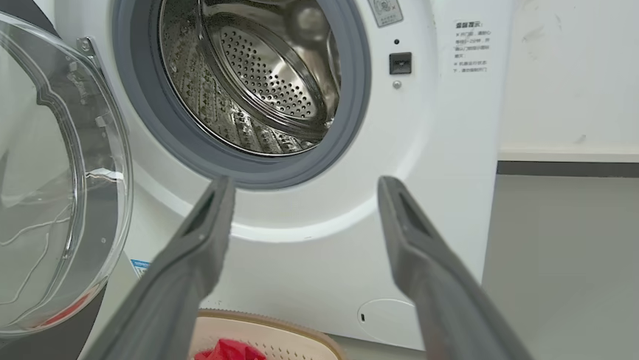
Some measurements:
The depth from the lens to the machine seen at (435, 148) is 40.1 cm.
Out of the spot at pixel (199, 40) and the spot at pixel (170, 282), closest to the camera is the spot at pixel (170, 282).
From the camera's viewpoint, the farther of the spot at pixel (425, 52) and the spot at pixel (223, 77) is the spot at pixel (223, 77).
